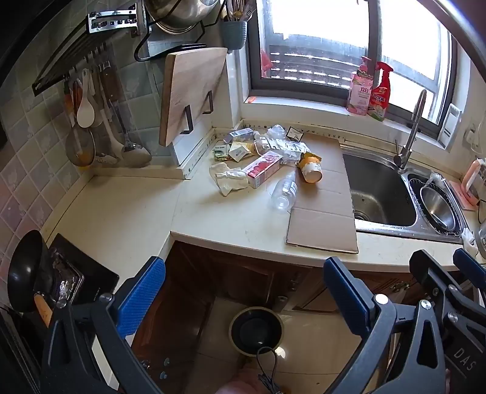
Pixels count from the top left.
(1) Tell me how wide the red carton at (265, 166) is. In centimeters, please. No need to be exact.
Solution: Roughly 6 cm.
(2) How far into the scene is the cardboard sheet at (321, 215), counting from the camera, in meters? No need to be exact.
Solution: Roughly 0.42 m.
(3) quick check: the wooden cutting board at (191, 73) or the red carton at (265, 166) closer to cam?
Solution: The wooden cutting board.
